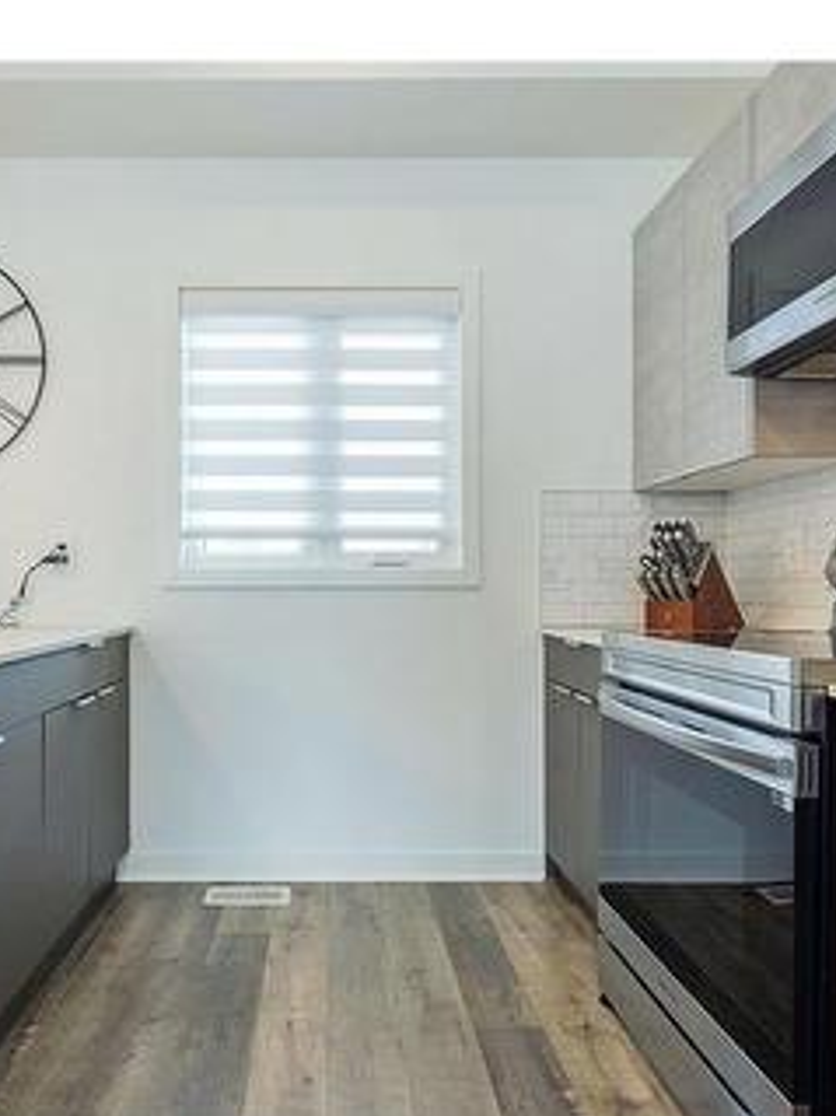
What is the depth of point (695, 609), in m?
3.057
